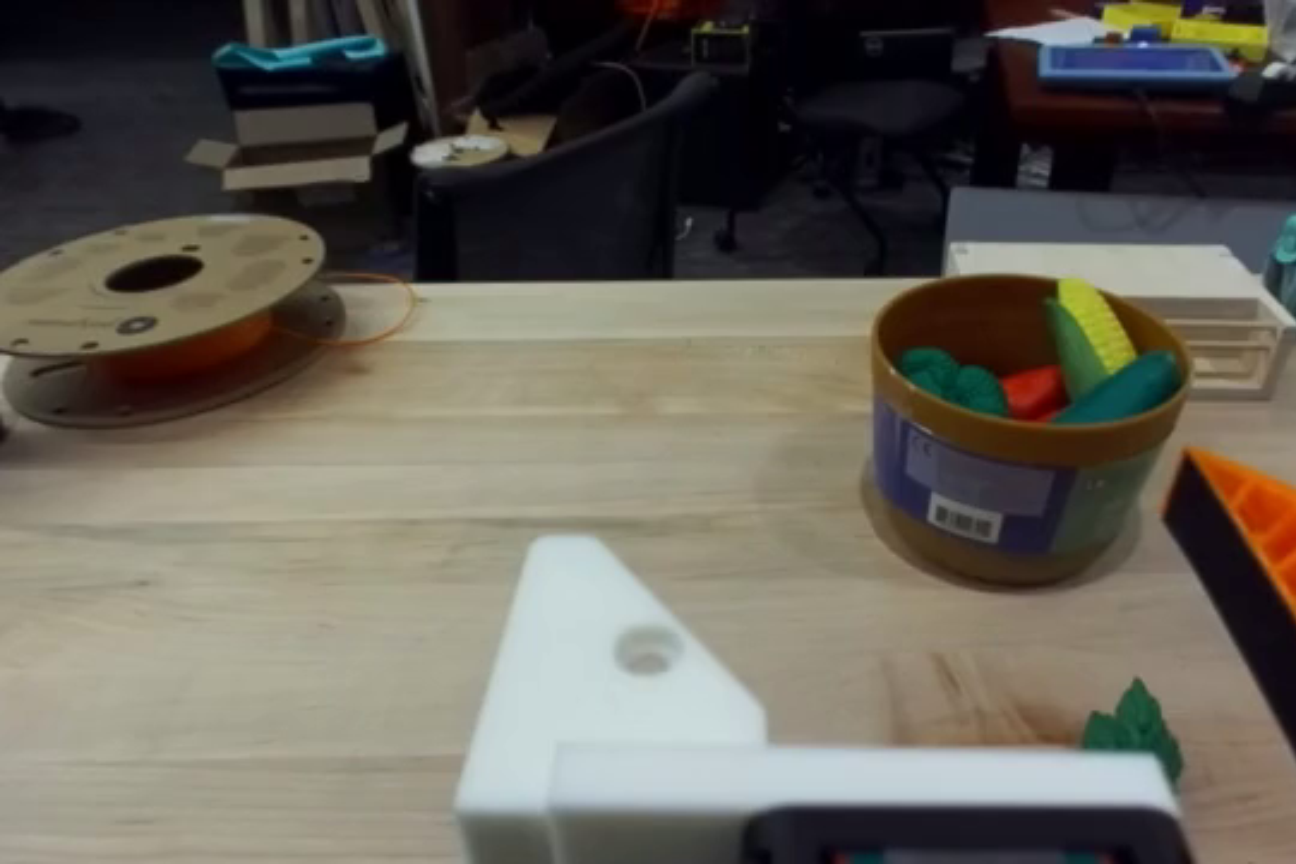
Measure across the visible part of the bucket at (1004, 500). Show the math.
Actual size ≈ 15.4 cm
Opposite edges: (1030, 277), (1030, 584)
Apparent size = 584 - 277 = 307 px
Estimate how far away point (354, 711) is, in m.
0.35
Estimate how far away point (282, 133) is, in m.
2.83
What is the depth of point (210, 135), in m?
3.26
